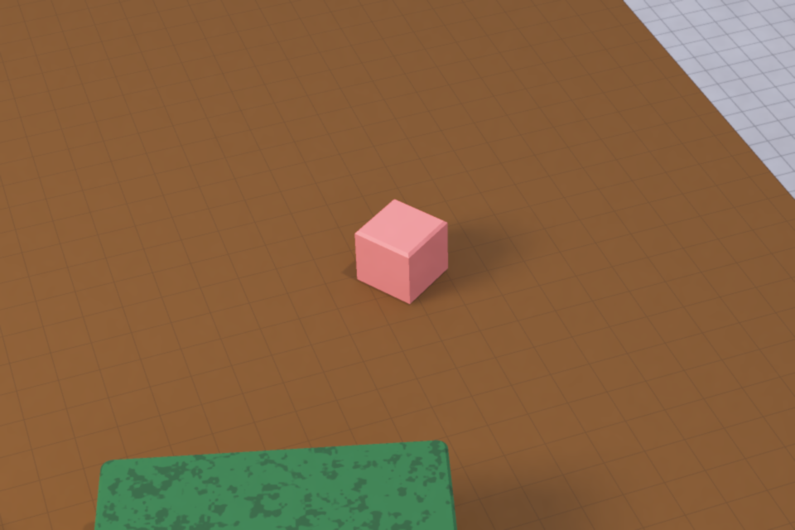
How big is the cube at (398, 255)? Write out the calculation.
True size ≈ 3.2 cm
Opposite edges: (382, 290), (420, 210)
Size in the image = √((420 - 382)² + (290 - 210)²) = 89 px
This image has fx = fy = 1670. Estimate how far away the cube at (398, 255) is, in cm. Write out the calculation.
Distance from the camera = focal length × true size / size in the image = 1670 × 3.2 / 89 = 60.0 cm
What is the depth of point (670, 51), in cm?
235.7
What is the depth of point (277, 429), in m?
0.56
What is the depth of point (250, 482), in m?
0.50
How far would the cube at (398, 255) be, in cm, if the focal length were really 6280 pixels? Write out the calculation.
Distance from the camera = focal length × true size / size in the image = 6280 × 3.2 / 89 = 225.8 cm
